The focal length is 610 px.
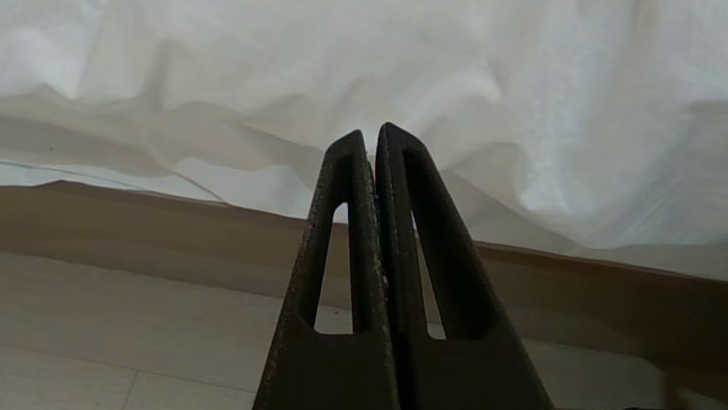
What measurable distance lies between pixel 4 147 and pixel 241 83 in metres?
0.280

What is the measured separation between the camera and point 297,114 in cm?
36.0

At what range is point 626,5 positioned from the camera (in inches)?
12.67

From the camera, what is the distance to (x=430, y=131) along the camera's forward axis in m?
0.355

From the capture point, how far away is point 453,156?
362mm

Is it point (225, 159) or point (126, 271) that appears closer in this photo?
point (225, 159)

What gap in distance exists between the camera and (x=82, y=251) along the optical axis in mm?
791

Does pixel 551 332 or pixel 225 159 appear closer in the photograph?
pixel 225 159

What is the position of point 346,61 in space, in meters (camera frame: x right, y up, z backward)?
(-0.010, 0.079, -0.335)

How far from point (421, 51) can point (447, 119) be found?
0.042 metres

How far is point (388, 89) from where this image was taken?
346 mm

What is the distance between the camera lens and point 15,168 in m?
0.509

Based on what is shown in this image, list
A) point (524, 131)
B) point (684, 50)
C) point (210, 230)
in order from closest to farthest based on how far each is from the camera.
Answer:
1. point (684, 50)
2. point (524, 131)
3. point (210, 230)

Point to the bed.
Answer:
[298,242]

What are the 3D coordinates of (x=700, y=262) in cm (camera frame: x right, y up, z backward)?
(24.9, -4.2, -47.3)

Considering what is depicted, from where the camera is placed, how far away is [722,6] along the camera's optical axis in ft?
1.005

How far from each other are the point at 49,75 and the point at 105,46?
41 millimetres

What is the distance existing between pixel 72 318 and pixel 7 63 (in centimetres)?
50.6
